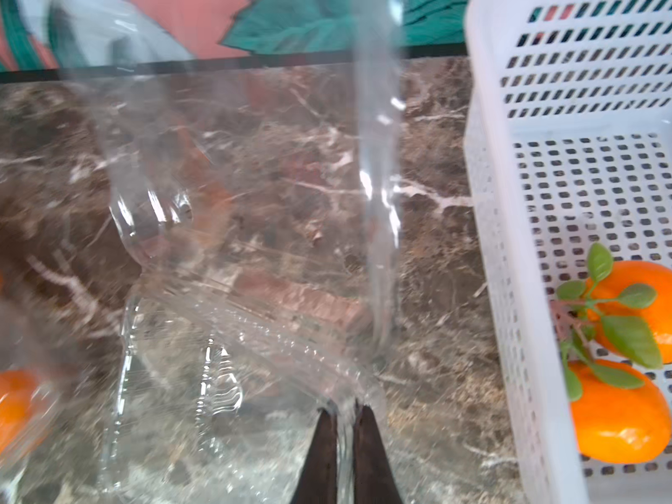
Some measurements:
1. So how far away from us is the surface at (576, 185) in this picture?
Around 256 millimeters.
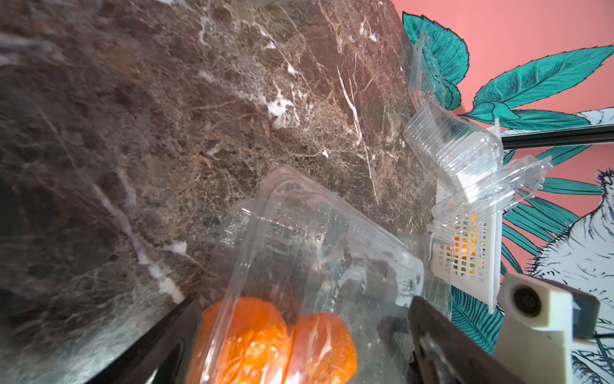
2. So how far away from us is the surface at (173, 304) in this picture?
Around 116 millimeters.
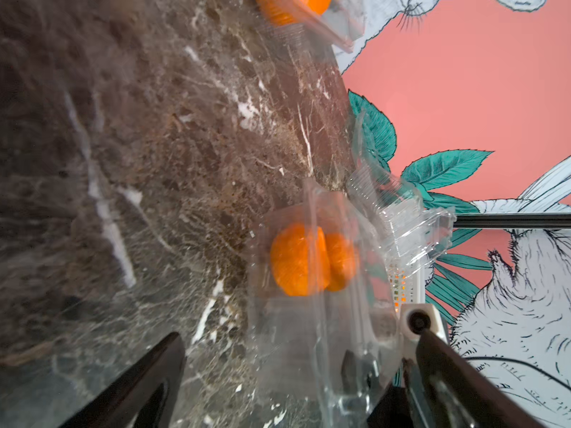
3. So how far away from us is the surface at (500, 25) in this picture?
Around 329 millimeters.
